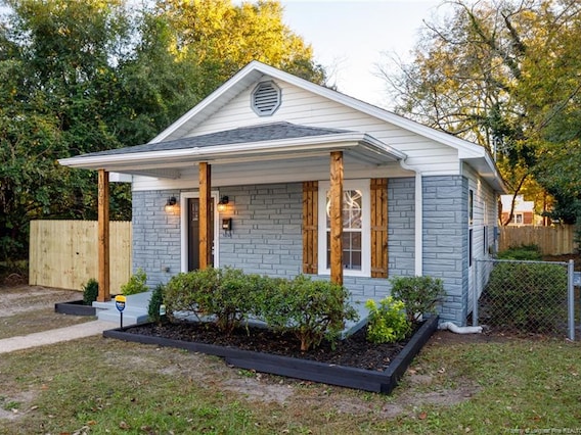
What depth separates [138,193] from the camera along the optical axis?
9.39 metres

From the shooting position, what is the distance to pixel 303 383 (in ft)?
14.6

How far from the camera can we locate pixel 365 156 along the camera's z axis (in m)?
6.36

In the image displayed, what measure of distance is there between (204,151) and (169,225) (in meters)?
3.32

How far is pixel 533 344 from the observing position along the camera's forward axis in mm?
5739

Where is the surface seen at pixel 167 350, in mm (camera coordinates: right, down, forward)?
(-1587, 1718, 5473)

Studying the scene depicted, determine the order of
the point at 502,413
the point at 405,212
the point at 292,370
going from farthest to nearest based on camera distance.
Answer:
the point at 405,212
the point at 292,370
the point at 502,413

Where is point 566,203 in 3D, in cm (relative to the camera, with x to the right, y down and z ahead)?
(1076, -54, 1670)

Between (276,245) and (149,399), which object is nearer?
(149,399)

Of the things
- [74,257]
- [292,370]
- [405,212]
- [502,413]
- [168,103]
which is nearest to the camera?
[502,413]

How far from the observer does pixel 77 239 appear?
34.4ft

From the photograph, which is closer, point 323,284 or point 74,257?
point 323,284

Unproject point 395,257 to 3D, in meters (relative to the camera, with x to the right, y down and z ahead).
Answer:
(1.72, 0.66, 6.99)

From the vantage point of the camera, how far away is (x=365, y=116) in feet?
23.7

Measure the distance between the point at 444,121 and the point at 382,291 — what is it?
13.6m

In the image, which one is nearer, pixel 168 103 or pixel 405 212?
pixel 405 212

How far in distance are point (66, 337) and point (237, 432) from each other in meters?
4.00

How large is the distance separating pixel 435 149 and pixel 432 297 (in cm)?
228

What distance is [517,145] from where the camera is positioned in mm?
13090

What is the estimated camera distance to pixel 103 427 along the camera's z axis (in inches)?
134

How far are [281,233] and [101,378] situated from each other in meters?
4.13

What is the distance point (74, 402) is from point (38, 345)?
233 cm

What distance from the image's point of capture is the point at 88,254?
10.4m
